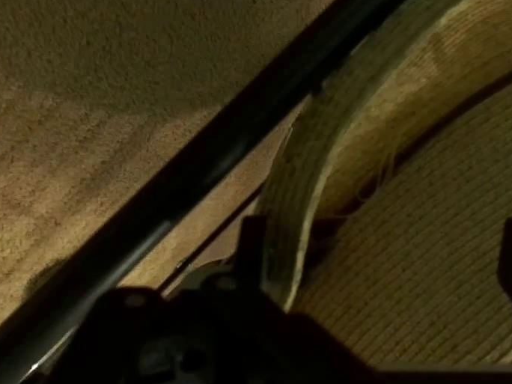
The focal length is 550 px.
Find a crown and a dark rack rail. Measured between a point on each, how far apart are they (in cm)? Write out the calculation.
Crown: at (488, 212), depth ~ 19.9 cm
Dark rack rail: at (172, 187), depth ~ 14.3 cm
Gap in the image plane ~ 10.4 cm
Depth gap = 19.9 - 14.3 = 5.6 cm
Distance = sqrt(gap in the image plane**2 + depth gap**2) = sqrt(10.4**2 + 5.6**2) = 11.8 cm
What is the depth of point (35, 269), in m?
0.357
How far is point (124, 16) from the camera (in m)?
0.273
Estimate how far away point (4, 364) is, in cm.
13.5
